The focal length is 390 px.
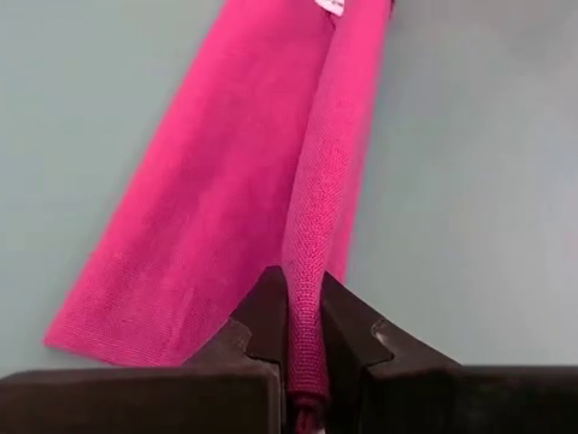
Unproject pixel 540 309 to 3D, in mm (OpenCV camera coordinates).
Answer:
(96, 36, 156)

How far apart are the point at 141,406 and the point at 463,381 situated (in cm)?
2.9

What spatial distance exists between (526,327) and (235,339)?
0.13 metres

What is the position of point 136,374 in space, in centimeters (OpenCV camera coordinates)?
(-1.4, 1.4, 3.4)

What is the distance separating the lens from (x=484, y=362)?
14.4cm

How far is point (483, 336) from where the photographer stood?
147 millimetres

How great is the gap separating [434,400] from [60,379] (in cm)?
3.6

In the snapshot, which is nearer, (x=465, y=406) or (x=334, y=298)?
(x=465, y=406)

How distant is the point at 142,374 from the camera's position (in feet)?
0.11

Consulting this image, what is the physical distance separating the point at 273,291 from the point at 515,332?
4.37 inches

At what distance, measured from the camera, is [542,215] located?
0.567 feet

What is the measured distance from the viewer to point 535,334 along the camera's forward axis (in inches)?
5.98

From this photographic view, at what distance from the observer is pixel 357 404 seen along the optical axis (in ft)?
0.20

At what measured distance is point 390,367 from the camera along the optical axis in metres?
0.06

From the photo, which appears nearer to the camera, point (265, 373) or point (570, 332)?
point (265, 373)

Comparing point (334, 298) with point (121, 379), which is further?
point (334, 298)

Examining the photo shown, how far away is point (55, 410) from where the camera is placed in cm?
3.4

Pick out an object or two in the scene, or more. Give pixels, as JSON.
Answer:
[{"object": "thin ridge", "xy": [319, 181]}]
